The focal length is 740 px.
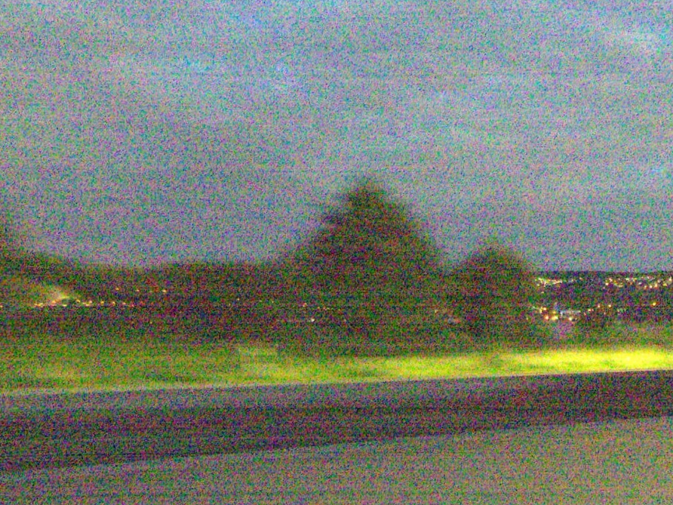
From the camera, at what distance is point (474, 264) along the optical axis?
35496mm

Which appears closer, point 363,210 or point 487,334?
point 363,210

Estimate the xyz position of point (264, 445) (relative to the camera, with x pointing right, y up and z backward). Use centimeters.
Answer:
(-47, -121, -477)

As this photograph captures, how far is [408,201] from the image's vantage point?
34.5 meters

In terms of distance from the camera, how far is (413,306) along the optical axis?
31663mm

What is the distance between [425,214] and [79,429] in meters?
27.6

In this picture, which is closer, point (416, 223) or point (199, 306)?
point (199, 306)

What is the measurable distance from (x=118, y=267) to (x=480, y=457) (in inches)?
978

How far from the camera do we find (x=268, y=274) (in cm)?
2972

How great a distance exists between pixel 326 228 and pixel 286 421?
2746cm

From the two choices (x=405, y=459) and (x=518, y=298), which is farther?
(x=518, y=298)

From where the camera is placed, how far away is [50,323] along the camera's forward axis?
25.4 m

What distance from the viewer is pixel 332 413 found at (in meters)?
6.53

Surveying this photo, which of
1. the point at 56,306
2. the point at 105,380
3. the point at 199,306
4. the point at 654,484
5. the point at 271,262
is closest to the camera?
the point at 654,484

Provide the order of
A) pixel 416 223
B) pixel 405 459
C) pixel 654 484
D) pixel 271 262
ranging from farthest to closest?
pixel 416 223, pixel 271 262, pixel 654 484, pixel 405 459

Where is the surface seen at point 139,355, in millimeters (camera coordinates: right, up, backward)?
(-6856, -3484, -25925)

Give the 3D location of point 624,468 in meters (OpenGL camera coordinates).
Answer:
(1.77, -1.28, -4.45)

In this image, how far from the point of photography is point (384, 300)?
31.1 metres

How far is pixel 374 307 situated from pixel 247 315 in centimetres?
546

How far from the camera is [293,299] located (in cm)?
3046

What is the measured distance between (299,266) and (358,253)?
104 inches

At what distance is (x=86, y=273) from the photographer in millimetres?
26502

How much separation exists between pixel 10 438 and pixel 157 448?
1.26 metres
